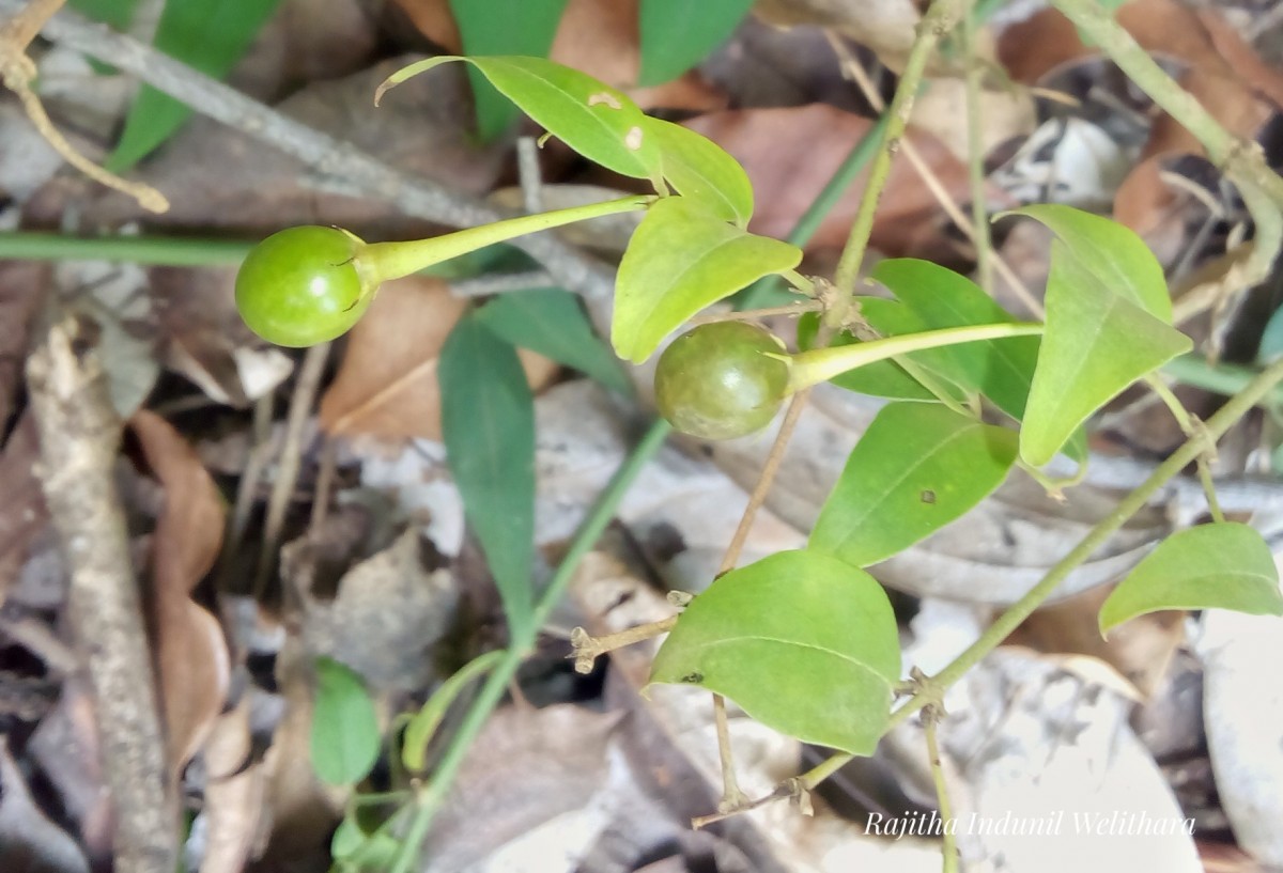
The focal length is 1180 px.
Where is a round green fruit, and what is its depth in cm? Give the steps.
Pixel: (721, 379)
Edges: (655, 399), (787, 361)
Apparent size = √((787 - 655)² + (399 - 361)²) = 137 px
Physical size ≈ 1.0 cm
Distance from the camera = focal length × physical size / apparent size = 1180 × 1.0 / 137 = 8.6 cm
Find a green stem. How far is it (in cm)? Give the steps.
Pixel: (477, 238)
Edges: (357, 267), (654, 198)
Apparent size = √((654 - 357)² + (267 - 198)²) = 305 px
Physical size ≈ 2.3 cm
Distance from the camera = focal length × physical size / apparent size = 1180 × 2.3 / 305 = 8.9 cm
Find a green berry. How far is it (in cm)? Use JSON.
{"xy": [302, 286], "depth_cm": 8.7}
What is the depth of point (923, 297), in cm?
12.0
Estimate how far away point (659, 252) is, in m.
0.09
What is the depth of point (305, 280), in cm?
8.7
